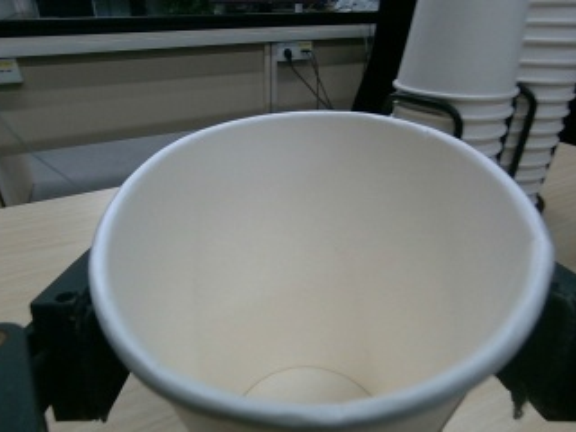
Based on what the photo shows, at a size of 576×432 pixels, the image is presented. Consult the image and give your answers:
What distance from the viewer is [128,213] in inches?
3.08

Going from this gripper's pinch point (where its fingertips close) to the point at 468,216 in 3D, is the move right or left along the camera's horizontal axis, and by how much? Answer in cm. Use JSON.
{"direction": "right", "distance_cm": 3.5}

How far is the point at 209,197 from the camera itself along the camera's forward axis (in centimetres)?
10.1

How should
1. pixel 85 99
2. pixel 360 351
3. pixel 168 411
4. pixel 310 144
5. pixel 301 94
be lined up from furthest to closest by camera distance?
1. pixel 301 94
2. pixel 85 99
3. pixel 168 411
4. pixel 360 351
5. pixel 310 144

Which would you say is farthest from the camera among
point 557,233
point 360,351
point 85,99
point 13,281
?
point 85,99

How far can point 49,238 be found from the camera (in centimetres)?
34.7

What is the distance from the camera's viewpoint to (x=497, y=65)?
26.8cm

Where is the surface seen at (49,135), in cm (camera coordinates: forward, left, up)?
(145.6, 91.9, 30.8)

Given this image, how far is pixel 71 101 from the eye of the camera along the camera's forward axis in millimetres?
1432

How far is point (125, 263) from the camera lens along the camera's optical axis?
7.5 cm

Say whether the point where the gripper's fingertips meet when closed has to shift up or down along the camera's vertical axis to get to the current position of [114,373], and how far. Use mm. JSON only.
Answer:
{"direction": "down", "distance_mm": 23}

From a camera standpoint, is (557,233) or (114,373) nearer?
(114,373)

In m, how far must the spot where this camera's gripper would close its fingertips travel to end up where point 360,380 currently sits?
0.074

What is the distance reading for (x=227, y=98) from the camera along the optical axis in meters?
1.660

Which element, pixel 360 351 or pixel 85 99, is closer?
pixel 360 351

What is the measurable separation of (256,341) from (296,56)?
1.732 metres

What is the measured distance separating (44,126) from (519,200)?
1703 mm

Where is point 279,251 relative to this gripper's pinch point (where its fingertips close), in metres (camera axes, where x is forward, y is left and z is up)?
(0.015, 0.007, -0.004)

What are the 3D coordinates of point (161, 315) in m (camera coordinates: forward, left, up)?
(0.086, 0.029, -0.022)

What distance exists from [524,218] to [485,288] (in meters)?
0.018

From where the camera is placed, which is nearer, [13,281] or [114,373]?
[114,373]

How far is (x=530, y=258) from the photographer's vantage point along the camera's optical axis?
6.7 cm

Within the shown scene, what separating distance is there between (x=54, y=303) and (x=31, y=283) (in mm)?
281

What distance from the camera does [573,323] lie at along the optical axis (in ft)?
0.217

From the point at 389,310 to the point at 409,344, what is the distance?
0.040ft

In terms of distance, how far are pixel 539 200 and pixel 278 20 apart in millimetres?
1041

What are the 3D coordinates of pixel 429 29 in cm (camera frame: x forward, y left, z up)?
(27.4, -9.7, 12.9)
